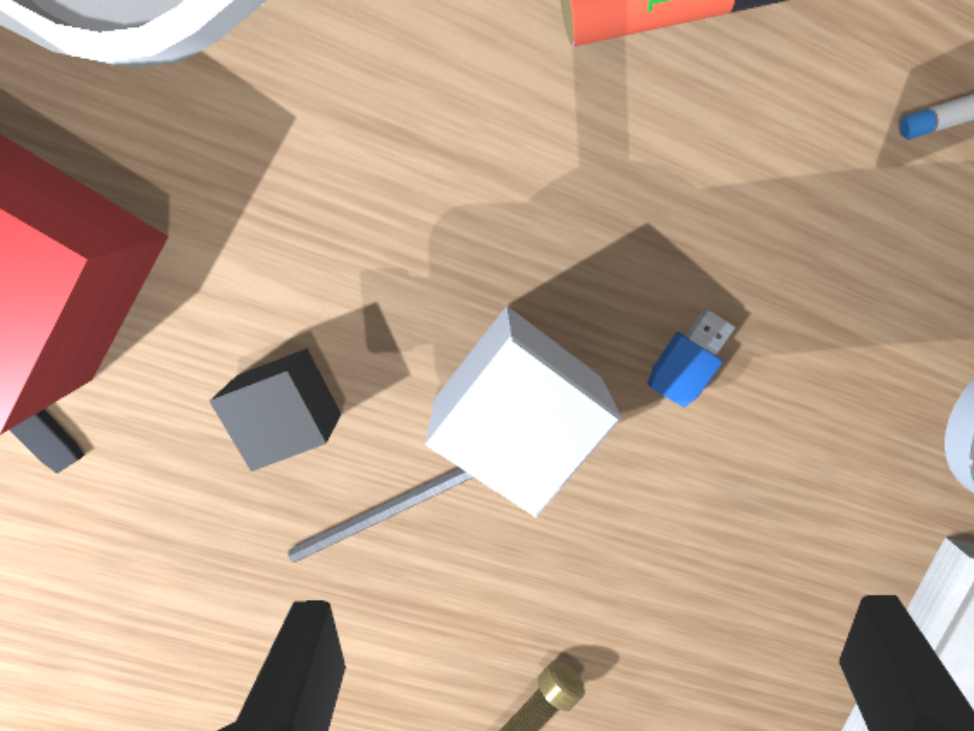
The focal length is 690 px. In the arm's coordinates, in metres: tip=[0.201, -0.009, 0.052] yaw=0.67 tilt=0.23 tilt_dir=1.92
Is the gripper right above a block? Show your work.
Block: pixel (520, 413)
Spot straight below the gripper: (551, 442)
Gap right in the picture ≈ -0.009 m
Gap up in the picture ≈ 0.010 m
Picture right, in the arm's axes = (cos(yaw), sin(yaw)) = (cos(0.67), sin(0.67)) = (0.784, 0.621)
Picture up, in the arm's axes = (-sin(yaw), cos(yaw)) = (-0.621, 0.784)
Move = gap right * picture right + gap up * picture up = -0.009 * (0.784, 0.621) + 0.010 * (-0.621, 0.784) = (-0.013, 0.002) m
Target = tip + move = (0.201, -0.009) + (-0.013, 0.002) = (0.188, -0.007) m
Distance to move = sqrt((-0.013)^2 + 0.002^2) = 0.013 m
Lined up (within 0.02 m)? 0.013 < 0.02, so yes
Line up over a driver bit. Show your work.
Driver bit: pixel (379, 515)
Spot straight below the gripper: (551, 442)
Gap right in the picture ≈ -0.059 m
Gap up in the picture ≈ -0.042 m
Picture right, in the arm's axes = (cos(yaw), sin(yaw)) = (cos(0.67), sin(0.67)) = (0.784, 0.621)
Picture up, in the arm's axes = (-sin(yaw), cos(yaw)) = (-0.621, 0.784)
Move = gap right * picture right + gap up * picture up = -0.059 * (0.784, 0.621) + (-0.042) * (-0.621, 0.784) = (-0.020, -0.070) m
Target = tip + move = (0.201, -0.009) + (-0.020, -0.070) = (0.181, -0.079) m
Distance to move = sqrt((-0.020)^2 + (-0.070)^2) = 0.073 m
Lined up before the move (within 0.02 m)? 0.073 >= 0.02, so no
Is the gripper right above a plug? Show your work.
Plug: pixel (690, 360)
Spot straight below the gripper: (551, 442)
Gap right in the picture ≈ 0.052 m
Gap up in the picture ≈ 0.014 m
Picture right, in the arm's axes = (cos(yaw), sin(yaw)) = (cos(0.67), sin(0.67)) = (0.784, 0.621)
Picture up, in the arm's axes = (-sin(yaw), cos(yaw)) = (-0.621, 0.784)
Move = gap right * picture right + gap up * picture up = 0.052 * (0.784, 0.621) + 0.014 * (-0.621, 0.784) = (0.032, 0.043) m
Target = tip + move = (0.201, -0.009) + (0.032, 0.043) = (0.233, 0.034) m
Distance to move = sqrt(0.032^2 + 0.043^2) = 0.054 m
Lined up (within 0.02 m)? 0.054 >= 0.02, so no
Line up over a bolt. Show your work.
Bolt: pixel (525, 723)
Spot straight below the gripper: (551, 442)
Gap right in the picture ≈ -0.008 m
Gap up in the picture ≈ -0.137 m
Picture right, in the arm's axes = (cos(yaw), sin(yaw)) = (cos(0.67), sin(0.67)) = (0.784, 0.621)
Picture up, in the arm's axes = (-sin(yaw), cos(yaw)) = (-0.621, 0.784)
Move = gap right * picture right + gap up * picture up = -0.008 * (0.784, 0.621) + (-0.137) * (-0.621, 0.784) = (0.079, -0.112) m
Target = tip + move = (0.201, -0.009) + (0.079, -0.112) = (0.280, -0.121) m
Distance to move = sqrt(0.079^2 + (-0.112)^2) = 0.137 m
Lined up before the move (within 0.02 m)? 0.137 >= 0.02, so no
